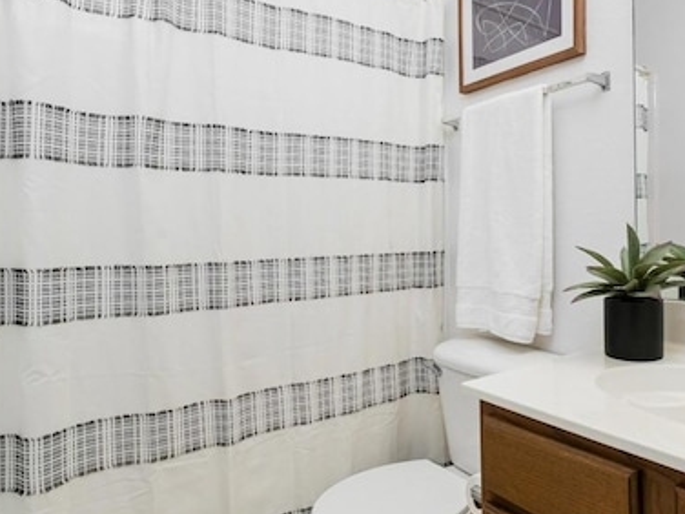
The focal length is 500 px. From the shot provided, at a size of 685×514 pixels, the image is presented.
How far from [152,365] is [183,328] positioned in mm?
114

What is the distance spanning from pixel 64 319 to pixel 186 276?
0.28 metres

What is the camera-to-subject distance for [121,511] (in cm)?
139

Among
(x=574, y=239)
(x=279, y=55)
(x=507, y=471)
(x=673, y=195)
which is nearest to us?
(x=507, y=471)

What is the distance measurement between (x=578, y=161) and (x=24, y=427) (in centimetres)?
147

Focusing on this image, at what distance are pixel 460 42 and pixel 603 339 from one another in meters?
1.06

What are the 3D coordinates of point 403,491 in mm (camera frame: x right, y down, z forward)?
(171, 621, 1329)

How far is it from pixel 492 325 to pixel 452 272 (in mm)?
396

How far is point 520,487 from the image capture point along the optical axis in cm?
81

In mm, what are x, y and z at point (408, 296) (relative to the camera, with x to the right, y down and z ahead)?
(238, 133, 1707)

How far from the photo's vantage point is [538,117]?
1.25 meters

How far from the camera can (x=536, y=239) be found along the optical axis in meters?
1.25

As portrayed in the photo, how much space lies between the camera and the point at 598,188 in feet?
3.84

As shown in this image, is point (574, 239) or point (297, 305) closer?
point (574, 239)

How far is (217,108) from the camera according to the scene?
1436 millimetres

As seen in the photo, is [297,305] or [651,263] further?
[297,305]

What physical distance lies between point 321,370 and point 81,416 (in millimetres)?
612

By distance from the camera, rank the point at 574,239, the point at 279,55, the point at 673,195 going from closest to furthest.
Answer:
the point at 673,195, the point at 574,239, the point at 279,55

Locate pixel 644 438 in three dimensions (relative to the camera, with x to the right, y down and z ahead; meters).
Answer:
(0.41, 0.25, 0.62)

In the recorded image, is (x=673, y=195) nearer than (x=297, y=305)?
Yes

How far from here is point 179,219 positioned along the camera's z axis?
1417 millimetres

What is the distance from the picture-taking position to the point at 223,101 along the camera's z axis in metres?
1.45

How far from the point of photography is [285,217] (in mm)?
1521
